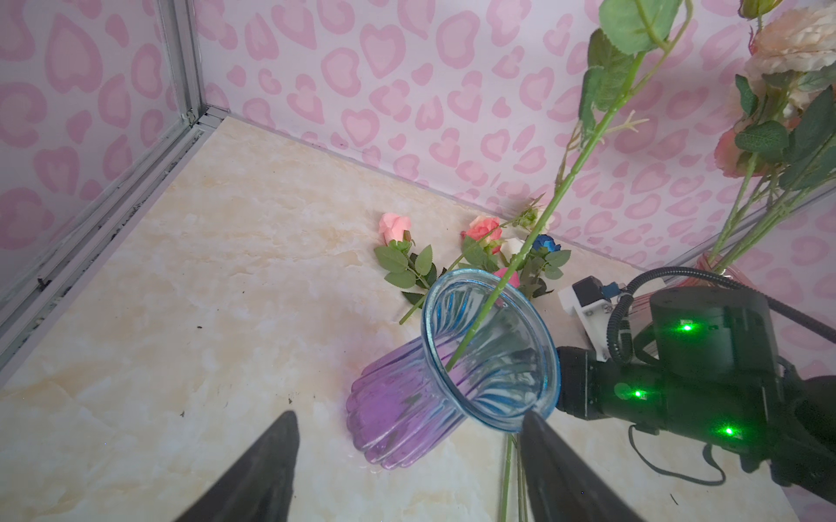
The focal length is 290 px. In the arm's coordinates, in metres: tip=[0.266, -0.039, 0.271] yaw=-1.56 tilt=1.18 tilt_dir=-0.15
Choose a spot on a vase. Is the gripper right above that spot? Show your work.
Vase: pixel (407, 405)
Going straight down, the gripper lands at: (303, 488)
Error right in the image ≈ 0.055 m
Error up in the image ≈ 0.044 m
Image right, in the arm's axes = (cos(yaw), sin(yaw)) = (cos(-1.56), sin(-1.56)) = (0.011, -1.000)
Image up, in the arm's axes = (-sin(yaw), cos(yaw)) = (1.000, 0.011)
Move = error right · image right + error up · image up = 0.055 · (0.011, -1.000) + 0.044 · (1.000, 0.011) = (0.045, -0.055) m
Goal = tip + move = (0.266, -0.039) + (0.045, -0.055) = (0.311, -0.094) m
Length of the move = √(0.045² + (-0.055)²) = 0.071 m
Lined up (within 0.02 m)? 0.071 ≥ 0.02, so no
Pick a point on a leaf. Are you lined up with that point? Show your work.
Leaf: pixel (622, 24)
Going straight down, the gripper lands at: (303, 488)
Error right in the image ≈ 0.080 m
Error up in the image ≈ 0.159 m
Image right, in the arm's axes = (cos(yaw), sin(yaw)) = (cos(-1.56), sin(-1.56)) = (0.011, -1.000)
Image up, in the arm's axes = (-sin(yaw), cos(yaw)) = (1.000, 0.011)
Move = error right · image right + error up · image up = 0.080 · (0.011, -1.000) + 0.159 · (1.000, 0.011) = (0.160, -0.078) m
Goal = tip + move = (0.266, -0.039) + (0.160, -0.078) = (0.426, -0.117) m
Length of the move = √(0.160² + (-0.078)²) = 0.178 m
Lined up (within 0.02 m)? 0.178 ≥ 0.02, so no
